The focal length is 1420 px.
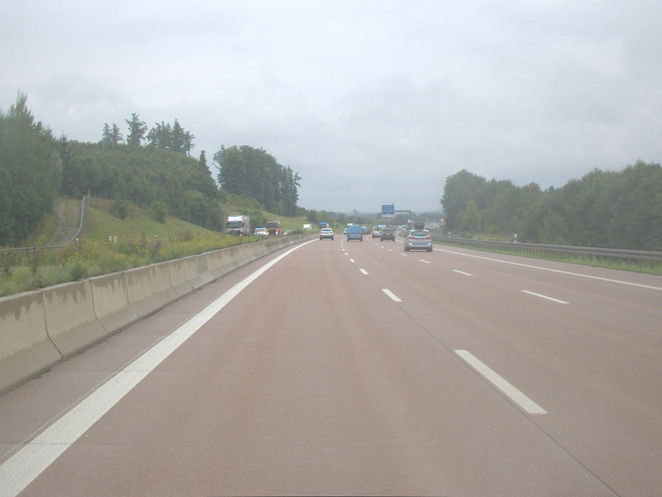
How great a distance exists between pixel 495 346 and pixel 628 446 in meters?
8.35

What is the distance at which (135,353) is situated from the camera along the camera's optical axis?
1686 cm

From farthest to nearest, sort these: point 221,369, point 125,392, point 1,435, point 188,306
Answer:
point 188,306 > point 221,369 > point 125,392 > point 1,435

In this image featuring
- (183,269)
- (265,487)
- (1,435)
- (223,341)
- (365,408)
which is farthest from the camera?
(183,269)

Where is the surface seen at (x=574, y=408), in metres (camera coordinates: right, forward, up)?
(2.07, 12.05, -1.35)

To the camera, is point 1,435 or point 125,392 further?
point 125,392

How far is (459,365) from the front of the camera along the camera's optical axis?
52.1 ft

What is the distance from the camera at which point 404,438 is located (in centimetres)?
1032

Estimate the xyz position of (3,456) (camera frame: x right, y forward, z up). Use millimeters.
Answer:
(-2181, 9416, -1370)

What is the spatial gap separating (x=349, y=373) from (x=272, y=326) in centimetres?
703

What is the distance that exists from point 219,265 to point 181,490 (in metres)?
32.2

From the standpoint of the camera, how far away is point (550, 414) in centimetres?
1178

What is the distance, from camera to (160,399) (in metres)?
12.6

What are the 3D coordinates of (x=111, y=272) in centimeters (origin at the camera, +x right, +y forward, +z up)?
(-318, 2053, -34)

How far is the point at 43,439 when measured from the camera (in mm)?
10133

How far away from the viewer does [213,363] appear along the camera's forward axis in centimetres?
1579

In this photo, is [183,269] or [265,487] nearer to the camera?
[265,487]

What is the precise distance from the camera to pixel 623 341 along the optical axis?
1953 cm

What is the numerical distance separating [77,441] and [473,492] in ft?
10.1

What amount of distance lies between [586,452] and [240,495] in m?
2.80

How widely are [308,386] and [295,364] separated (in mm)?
2269

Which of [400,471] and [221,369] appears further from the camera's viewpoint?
[221,369]

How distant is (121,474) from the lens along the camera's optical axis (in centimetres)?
884
